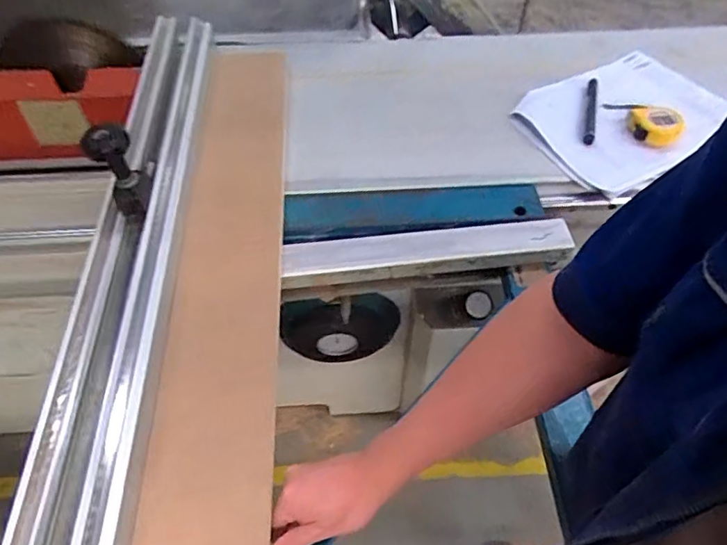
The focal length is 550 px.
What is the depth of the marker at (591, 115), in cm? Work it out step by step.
Opposite edges: (592, 78), (588, 145)
Actual size across the view: about 10.4 cm
Apparent size = sqrt((592 - 588)^2 + (145 - 78)^2) = 67 px
Depth = focal length * actual size / apparent size = 550 * 10.4 / 67 = 85.4 cm
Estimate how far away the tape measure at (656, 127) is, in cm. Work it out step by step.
Opposite edges: (627, 127), (685, 127)
Actual size across the view: about 8.4 cm
Apparent size = 685 - 627 = 58 px
Depth = focal length * actual size / apparent size = 550 * 8.4 / 58 = 79.7 cm
